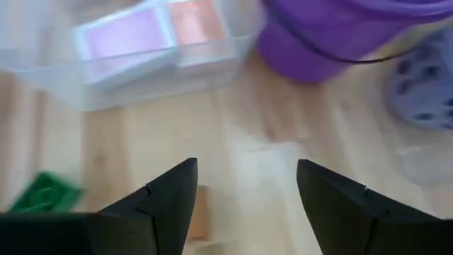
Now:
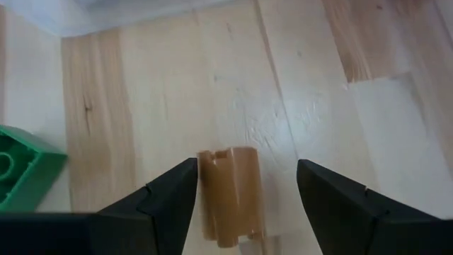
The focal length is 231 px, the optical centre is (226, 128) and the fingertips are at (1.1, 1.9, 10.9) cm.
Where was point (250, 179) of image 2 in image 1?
[203, 205]
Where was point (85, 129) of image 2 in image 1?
[95, 173]
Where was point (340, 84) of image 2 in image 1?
[264, 144]
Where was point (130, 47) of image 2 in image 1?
[129, 119]
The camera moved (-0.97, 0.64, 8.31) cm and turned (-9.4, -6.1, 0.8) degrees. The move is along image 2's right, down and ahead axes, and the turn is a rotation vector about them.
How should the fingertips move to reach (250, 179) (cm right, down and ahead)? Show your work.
In image 1: (203, 205)
Lens distortion: small
Without the rotation = (203, 205) rotated by (9.4, 6.1, -0.8) degrees = (229, 165)
Parallax in x = 229 - 250 = -21 px
Pixels from centre = 229 - 226 = 3 px
Depth = (focal length * move right - pixels from centre * move ahead) / parallax = (231 * (-0.97) - 3 * 8.31) / (-21) = (-224.07 - 24.93) / (-21) = -249 / (-21) = 11.9 cm
Right of the camera = (x - centre x) * depth / focal length = (250 - 226) * 11.9 / 231 = 1.2 cm
Down from the camera = (y - centre y) * depth / focal length = (179 - 128) * 11.9 / 231 = 2.6 cm
Offset = (right, down, depth) - fingertips = (1.2, 2.6, 11.9) - (1.1, 1.9, 10.9) = (0.1, 0.7, 1.0) cm
Between the fingers? maybe
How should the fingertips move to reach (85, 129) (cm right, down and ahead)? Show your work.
In image 1: (95, 173)
Lens distortion: small
Without the rotation = (95, 173) rotated by (9.4, 6.1, -0.8) degrees = (128, 135)
Parallax in x = 128 - 85 = 43 px
Pixels from centre = 128 - 226 = -98 px
Depth = (focal length * move right - pixels from centre * move ahead) / parallax = (231 * (-0.97) - (-98) * 8.31) / 43 = (-224.07 - (-814.38)) / 43 = 590.31 / 43 = 13.7 cm
Right of the camera = (x - centre x) * depth / focal length = (85 - 226) * 13.7 / 231 = -8.4 cm
Down from the camera = (y - centre y) * depth / focal length = (129 - 128) * 13.7 / 231 = 0.1 cm
Offset = (right, down, depth) - fingertips = (-8.4, 0.1, 13.7) - (1.1, 1.9, 10.9) = (-9.5, -1.8, 2.8) cm
Between the fingers? no
